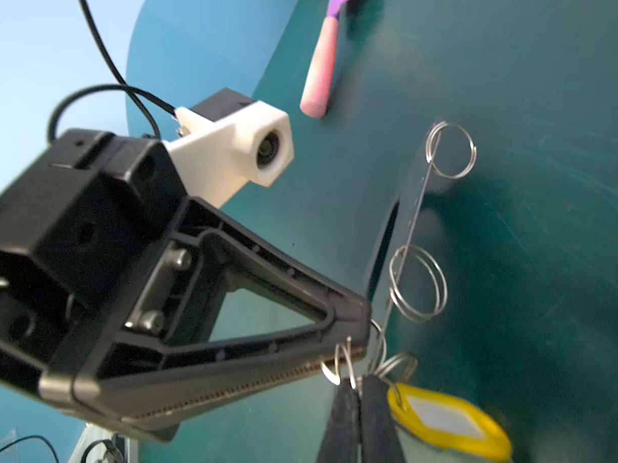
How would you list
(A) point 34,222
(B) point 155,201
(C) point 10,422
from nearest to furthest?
(A) point 34,222 < (B) point 155,201 < (C) point 10,422

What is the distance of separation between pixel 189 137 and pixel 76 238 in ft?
0.214

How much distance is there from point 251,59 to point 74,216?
61.5cm

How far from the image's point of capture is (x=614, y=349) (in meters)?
0.099

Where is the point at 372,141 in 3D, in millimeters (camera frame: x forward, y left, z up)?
(250, -49, 64)

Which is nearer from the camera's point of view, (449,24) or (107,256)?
(107,256)

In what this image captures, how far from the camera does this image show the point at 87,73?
21.84 inches

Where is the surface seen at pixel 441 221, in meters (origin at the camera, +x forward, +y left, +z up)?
(0.172, -0.070, 0.005)

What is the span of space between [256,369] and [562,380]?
10.0 cm

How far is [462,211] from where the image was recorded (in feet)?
0.533

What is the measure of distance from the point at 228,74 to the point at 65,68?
0.233m

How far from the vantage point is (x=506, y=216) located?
142 millimetres

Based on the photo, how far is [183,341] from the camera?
112mm

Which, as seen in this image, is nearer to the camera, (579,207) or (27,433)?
(579,207)

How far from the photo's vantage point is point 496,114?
0.163 m

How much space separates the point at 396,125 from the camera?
0.231 m

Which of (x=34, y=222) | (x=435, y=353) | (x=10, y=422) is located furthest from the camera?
(x=10, y=422)

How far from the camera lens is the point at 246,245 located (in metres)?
0.128

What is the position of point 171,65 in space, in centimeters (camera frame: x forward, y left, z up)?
(59.0, 22.7, 26.4)

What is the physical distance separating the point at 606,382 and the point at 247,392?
0.111 metres

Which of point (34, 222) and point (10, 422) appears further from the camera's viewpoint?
point (10, 422)

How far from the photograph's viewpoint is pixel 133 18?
55.7 centimetres

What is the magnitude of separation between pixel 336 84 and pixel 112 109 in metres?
0.413
